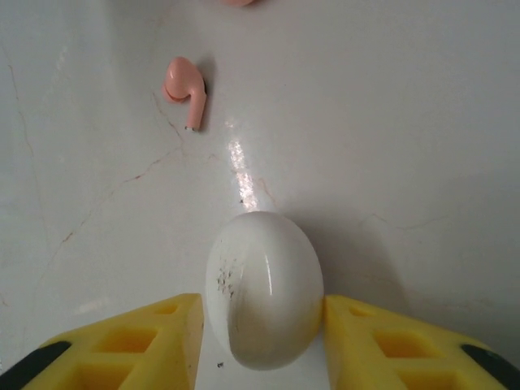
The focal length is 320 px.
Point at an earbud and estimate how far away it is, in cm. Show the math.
Pixel: (184, 84)
Edge pixels: (170, 64), (203, 115)
Apparent size = √((203 - 170)² + (115 - 64)²) = 61 px
Actual size ≈ 2.5 cm
Depth = focal length × actual size / apparent size = 320 × 2.5 / 61 = 13.1 cm
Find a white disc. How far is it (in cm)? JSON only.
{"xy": [264, 288], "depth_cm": 8.8}
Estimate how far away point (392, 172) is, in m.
0.100
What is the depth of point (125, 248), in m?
0.170
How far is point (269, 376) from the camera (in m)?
0.120
